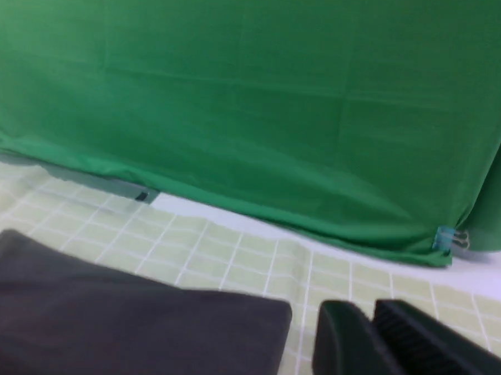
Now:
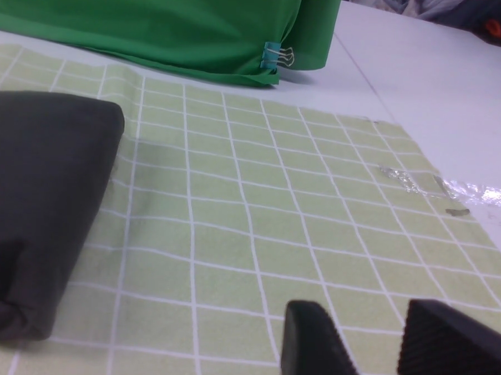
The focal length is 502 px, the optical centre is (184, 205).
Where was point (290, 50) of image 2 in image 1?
[465, 234]
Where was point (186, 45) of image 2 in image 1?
[355, 222]
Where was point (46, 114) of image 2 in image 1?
[226, 314]
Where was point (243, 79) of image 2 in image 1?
[414, 260]
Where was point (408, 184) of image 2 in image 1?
out of view
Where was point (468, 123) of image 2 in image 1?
out of view
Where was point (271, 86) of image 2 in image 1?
[444, 266]
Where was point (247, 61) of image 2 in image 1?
[418, 241]
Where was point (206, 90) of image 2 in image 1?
[373, 270]
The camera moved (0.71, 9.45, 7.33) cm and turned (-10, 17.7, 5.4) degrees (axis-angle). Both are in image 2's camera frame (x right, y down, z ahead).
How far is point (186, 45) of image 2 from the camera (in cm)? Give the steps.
In image 1: (355, 222)
Lens distortion: small
Corrected for the turn = (355, 222) rotated by (10, -17.7, -5.4) degrees = (191, 126)
Disparity in y = 126 - 45 = 81 px
Pixels from centre = 126 - 205 = -79 px
Depth = (focal length · move down - pixels from centre · move ahead) / disparity = (502 · 9.45 - (-79) · 7.33) / 81 = (4743.9 - (-579.07)) / 81 = 5322.97 / 81 = 65.7 cm
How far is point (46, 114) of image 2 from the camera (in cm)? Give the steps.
In image 1: (226, 314)
Lens distortion: small
Corrected for the turn = (226, 314) rotated by (10, -17.7, -5.4) degrees = (76, 228)
Disparity in y = 228 - 114 = 114 px
Pixels from centre = 228 - 205 = 23 px
Depth = (focal length · move down - pixels from centre · move ahead) / disparity = (502 · 9.45 - 23 · 7.33) / 114 = (4743.9 - 168.59) / 114 = 4575.31 / 114 = 40.1 cm
